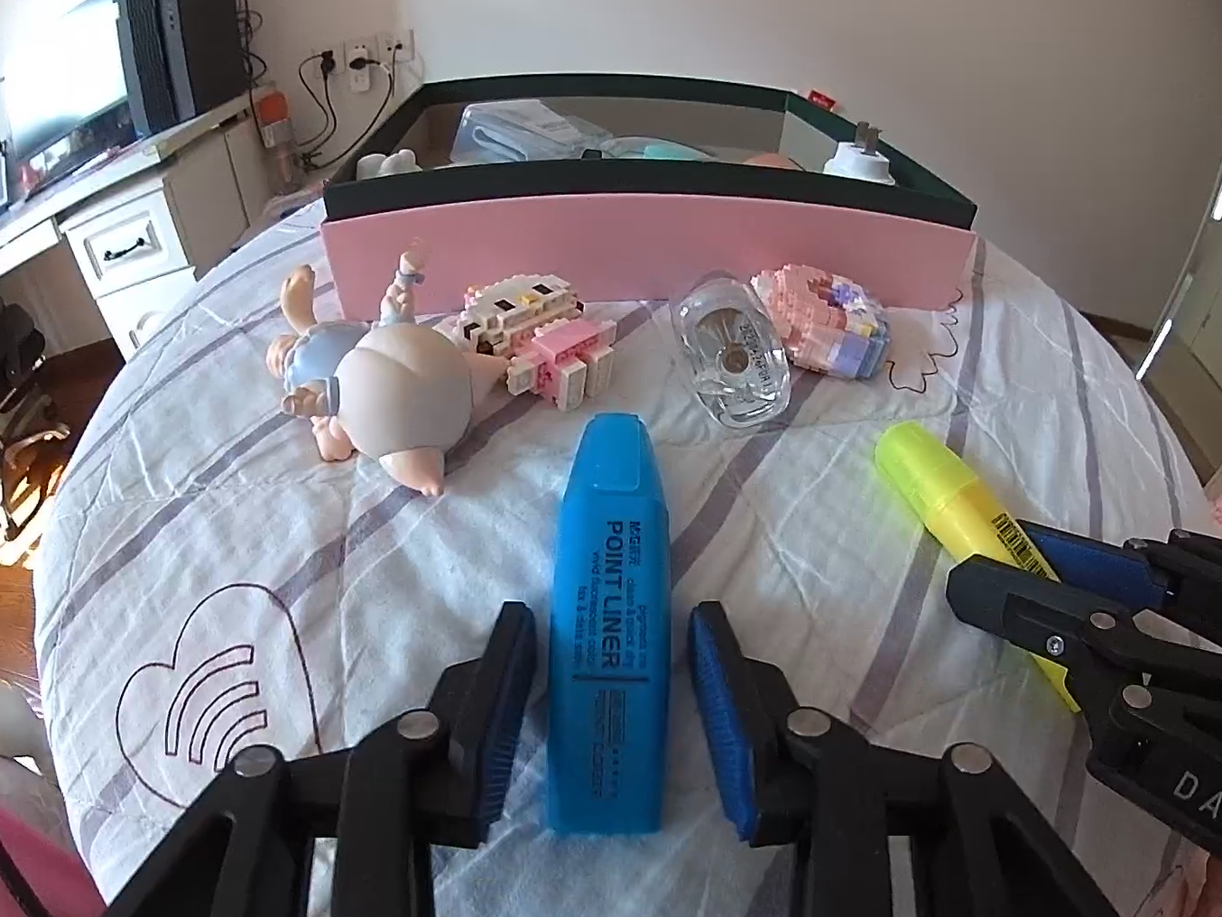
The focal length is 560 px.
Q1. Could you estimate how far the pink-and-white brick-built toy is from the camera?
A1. Around 16.1cm.

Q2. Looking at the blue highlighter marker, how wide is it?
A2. Around 2.4cm.

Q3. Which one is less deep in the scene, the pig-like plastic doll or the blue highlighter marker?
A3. The blue highlighter marker.

